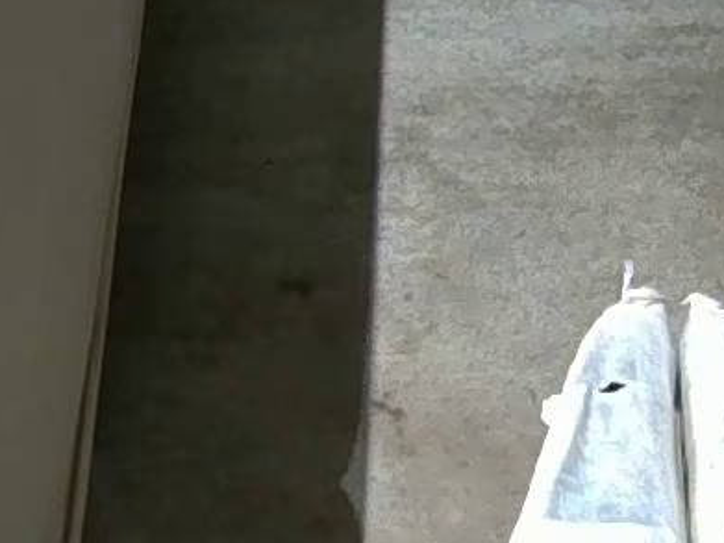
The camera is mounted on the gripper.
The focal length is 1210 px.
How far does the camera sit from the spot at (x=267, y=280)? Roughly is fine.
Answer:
about 81 cm
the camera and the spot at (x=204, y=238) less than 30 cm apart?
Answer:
no
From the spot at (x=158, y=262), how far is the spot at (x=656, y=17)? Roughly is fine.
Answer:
about 40 cm
